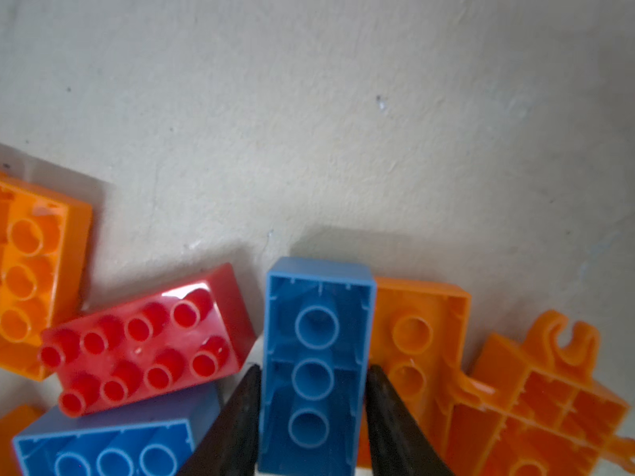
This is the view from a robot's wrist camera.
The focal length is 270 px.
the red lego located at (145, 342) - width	0.03 m
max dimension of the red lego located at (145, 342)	0.07 m
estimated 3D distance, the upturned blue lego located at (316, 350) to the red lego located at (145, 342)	0.06 m
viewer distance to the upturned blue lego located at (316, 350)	0.08 m
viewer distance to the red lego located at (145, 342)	0.09 m
